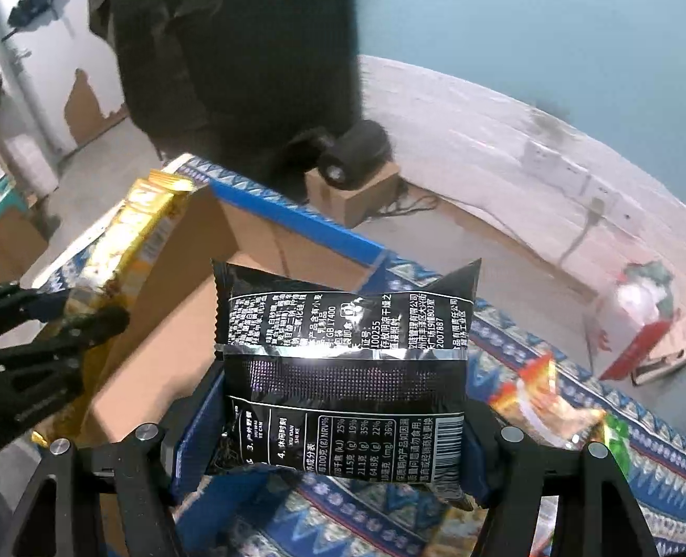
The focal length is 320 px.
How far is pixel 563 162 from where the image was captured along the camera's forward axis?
23.14 inches

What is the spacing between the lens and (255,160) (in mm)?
760

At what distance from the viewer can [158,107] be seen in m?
0.601

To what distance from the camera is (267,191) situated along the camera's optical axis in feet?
1.506

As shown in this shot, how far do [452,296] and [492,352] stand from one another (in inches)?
9.28

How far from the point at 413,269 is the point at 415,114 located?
25.18 inches

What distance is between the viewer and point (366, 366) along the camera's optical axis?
0.290 ft

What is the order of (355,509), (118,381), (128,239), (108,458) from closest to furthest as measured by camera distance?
(108,458) → (128,239) → (355,509) → (118,381)

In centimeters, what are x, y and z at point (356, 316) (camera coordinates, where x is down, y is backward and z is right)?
(1.1, -9.5, 0.4)

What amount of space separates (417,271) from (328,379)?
0.912ft

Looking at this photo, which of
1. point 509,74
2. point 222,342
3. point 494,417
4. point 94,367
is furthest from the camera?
point 509,74

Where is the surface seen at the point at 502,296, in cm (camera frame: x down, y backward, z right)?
(4.5, -77.5, 41.8)

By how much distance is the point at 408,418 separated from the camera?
0.271ft

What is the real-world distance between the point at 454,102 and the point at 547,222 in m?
0.392

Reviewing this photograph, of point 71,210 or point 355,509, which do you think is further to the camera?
point 71,210

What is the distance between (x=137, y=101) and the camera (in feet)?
1.982

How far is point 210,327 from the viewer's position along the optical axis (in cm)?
34.1

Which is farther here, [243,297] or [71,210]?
[71,210]

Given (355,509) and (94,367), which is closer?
(94,367)

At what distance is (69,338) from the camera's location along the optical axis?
13.2 cm

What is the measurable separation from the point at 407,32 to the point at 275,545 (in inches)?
37.97

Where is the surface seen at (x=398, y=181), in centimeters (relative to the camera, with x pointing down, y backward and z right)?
(-30.5, -98.0, 17.6)

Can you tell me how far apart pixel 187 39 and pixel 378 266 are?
1.918ft
